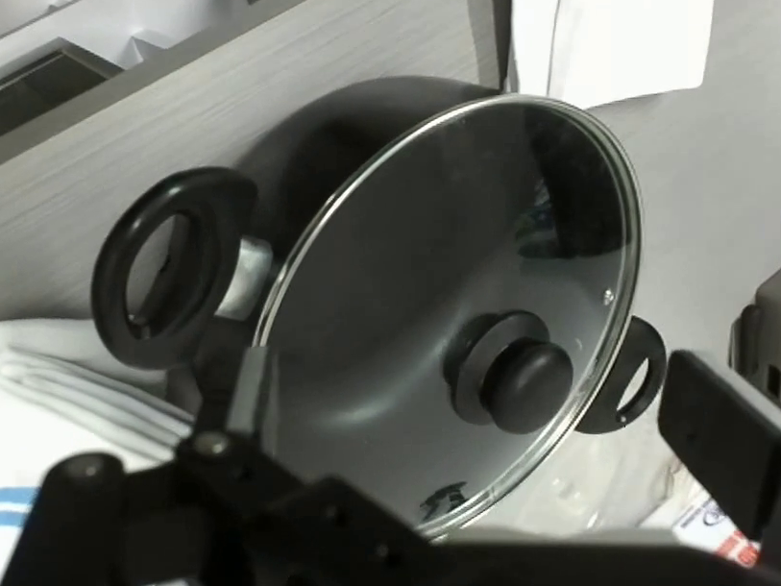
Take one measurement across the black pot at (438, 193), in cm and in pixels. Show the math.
Actual span ≈ 23.0 cm
Edges: (296, 114), (492, 500)
Apparent span = √((492 − 296)² + (500 − 114)²) = 433 px
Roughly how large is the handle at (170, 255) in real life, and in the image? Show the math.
Actual span ≈ 8.0 cm
Edges: (119, 359), (215, 167)
Apparent span = √((215 − 119)² + (359 − 167)²) = 215 px
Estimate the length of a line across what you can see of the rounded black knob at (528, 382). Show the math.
Actual span ≈ 4.8 cm
Edges: (504, 430), (548, 343)
Apparent span = √((548 − 504)² + (430 − 343)²) = 97 px
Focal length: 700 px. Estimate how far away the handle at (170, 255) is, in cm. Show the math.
Depth = focal length × actual span ÷ apparent span = 700 × 8.0 ÷ 215 = 26.0 cm
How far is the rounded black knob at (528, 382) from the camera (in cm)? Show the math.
Depth = focal length × actual span ÷ apparent span = 700 × 4.8 ÷ 97 = 34.6 cm
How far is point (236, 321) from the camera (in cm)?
29.6
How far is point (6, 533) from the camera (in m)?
0.36
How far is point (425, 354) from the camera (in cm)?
34.4
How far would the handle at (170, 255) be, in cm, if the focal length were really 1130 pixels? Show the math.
Depth = focal length × actual span ÷ apparent span = 1130 × 8.0 ÷ 215 = 42.0 cm
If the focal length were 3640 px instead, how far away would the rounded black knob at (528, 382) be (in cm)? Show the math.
Depth = focal length × actual span ÷ apparent span = 3640 × 4.8 ÷ 97 = 180.1 cm
